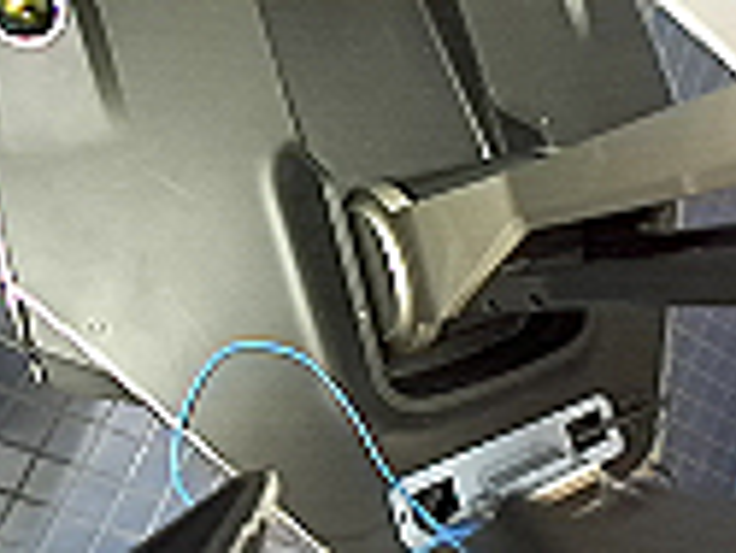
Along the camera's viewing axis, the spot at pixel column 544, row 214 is 248 mm out.
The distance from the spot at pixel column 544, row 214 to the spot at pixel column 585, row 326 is 240 mm.
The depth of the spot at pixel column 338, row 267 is 383 mm.
